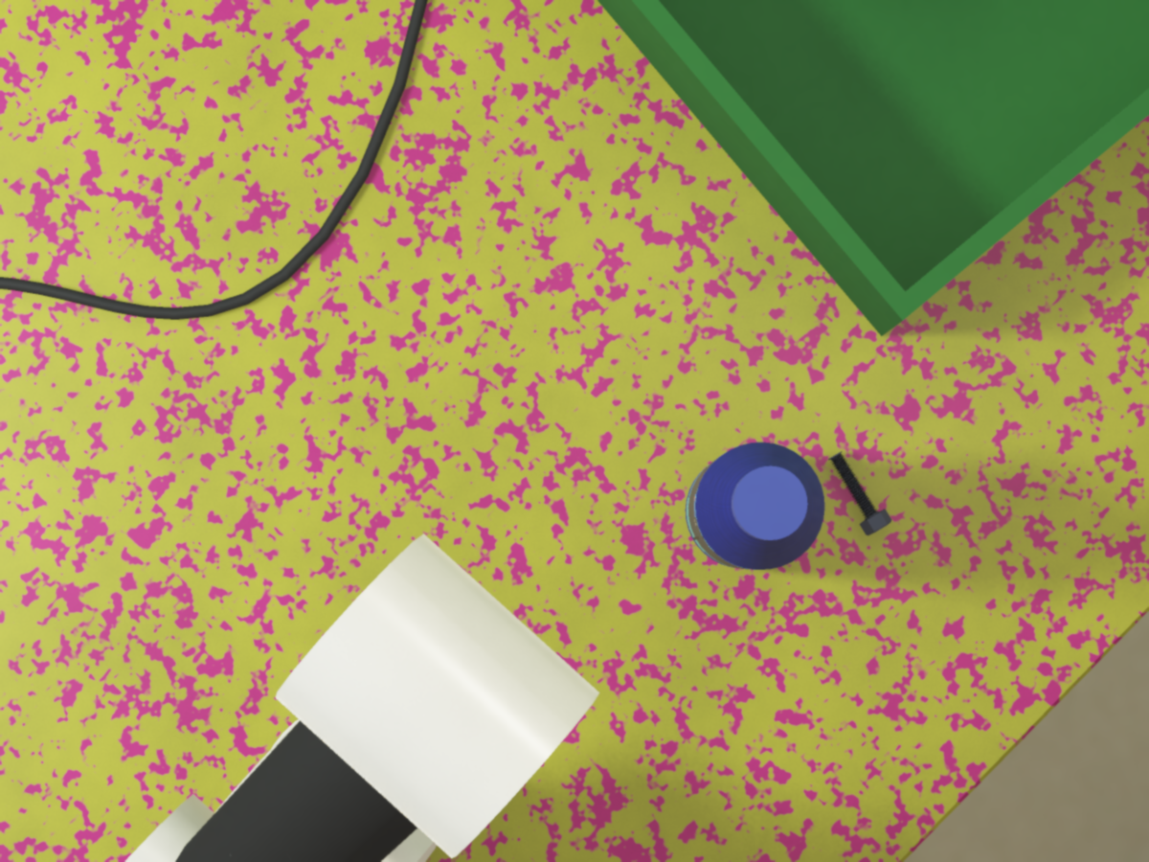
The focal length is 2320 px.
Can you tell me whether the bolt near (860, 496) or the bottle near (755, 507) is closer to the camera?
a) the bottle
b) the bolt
a

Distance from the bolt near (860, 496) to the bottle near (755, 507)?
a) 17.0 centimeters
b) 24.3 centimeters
a

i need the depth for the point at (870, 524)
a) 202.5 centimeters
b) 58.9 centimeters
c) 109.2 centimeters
c

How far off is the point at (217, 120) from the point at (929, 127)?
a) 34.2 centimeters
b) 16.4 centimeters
a

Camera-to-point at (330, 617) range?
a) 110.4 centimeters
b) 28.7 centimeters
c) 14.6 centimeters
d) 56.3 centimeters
a

